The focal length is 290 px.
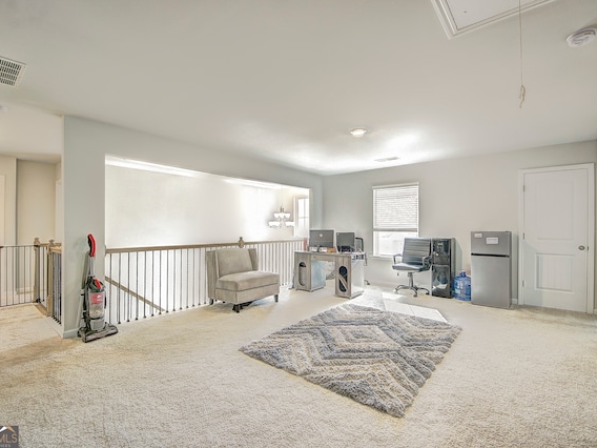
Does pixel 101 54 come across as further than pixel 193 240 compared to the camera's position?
No

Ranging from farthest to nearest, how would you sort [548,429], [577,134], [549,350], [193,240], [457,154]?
[193,240]
[457,154]
[577,134]
[549,350]
[548,429]

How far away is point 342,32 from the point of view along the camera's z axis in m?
1.92

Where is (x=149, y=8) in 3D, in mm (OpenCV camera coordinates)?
(-866, -1247, 1677)

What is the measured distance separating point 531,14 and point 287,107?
201 cm

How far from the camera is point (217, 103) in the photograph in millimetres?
3015

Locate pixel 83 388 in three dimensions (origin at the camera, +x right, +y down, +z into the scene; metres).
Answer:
(-1.69, 1.29, 2.25)

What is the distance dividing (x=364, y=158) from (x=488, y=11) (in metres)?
3.71

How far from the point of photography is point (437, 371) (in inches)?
103

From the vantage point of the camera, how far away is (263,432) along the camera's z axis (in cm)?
181

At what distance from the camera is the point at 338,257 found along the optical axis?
550cm

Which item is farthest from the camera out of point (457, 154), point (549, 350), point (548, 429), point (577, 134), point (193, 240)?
point (193, 240)

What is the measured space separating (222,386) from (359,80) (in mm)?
2781

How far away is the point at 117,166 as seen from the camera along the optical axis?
5.59 meters

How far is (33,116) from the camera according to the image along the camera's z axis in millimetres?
3355

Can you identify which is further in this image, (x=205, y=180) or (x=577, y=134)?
(x=205, y=180)

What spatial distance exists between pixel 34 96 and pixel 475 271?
630 cm

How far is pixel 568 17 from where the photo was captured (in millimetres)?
1819

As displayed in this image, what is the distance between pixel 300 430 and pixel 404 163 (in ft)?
17.2

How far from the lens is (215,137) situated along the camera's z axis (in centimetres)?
412

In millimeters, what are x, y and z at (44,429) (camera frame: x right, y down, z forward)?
(-1586, 1282, 1778)

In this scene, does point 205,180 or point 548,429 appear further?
point 205,180

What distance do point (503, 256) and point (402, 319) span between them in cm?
217
